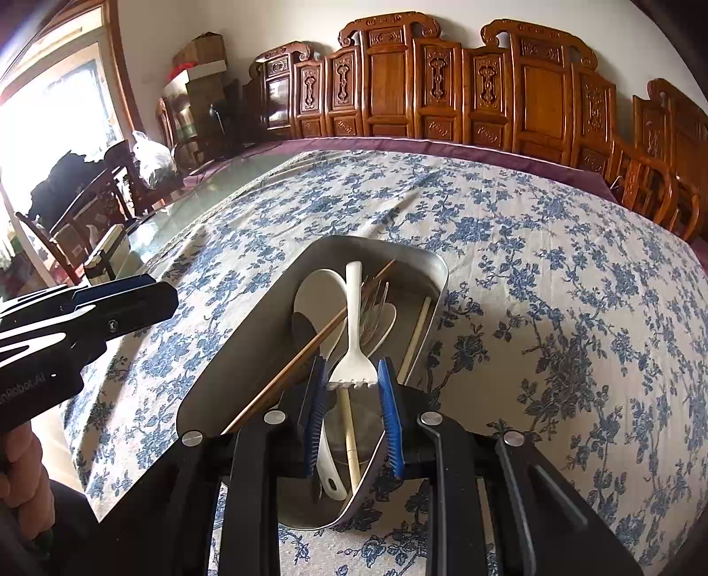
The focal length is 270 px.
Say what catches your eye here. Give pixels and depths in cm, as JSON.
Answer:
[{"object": "metal tray", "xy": [248, 328], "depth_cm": 18.8}, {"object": "white plastic fork", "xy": [353, 319], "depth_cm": 15.7}]

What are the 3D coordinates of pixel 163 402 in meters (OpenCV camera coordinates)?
(-0.181, 0.098, 0.201)

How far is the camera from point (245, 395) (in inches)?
7.55

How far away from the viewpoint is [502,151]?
0.85 meters

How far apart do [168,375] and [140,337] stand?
9.9cm

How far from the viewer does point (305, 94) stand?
120.0cm

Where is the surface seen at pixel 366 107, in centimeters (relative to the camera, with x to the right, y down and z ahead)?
(7.0, -93.3, 109.5)

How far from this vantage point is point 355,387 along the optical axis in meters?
0.13

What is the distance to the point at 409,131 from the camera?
3.500 feet

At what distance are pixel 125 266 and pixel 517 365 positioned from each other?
0.66m

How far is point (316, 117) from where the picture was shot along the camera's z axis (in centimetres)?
124.9

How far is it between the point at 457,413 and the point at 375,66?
1421 mm

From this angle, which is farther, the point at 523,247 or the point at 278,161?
the point at 278,161

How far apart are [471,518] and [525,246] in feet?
1.07

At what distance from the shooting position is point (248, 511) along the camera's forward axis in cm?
4.3

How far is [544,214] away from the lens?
32.8 centimetres

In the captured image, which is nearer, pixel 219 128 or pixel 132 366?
pixel 132 366

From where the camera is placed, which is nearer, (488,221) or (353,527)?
(353,527)
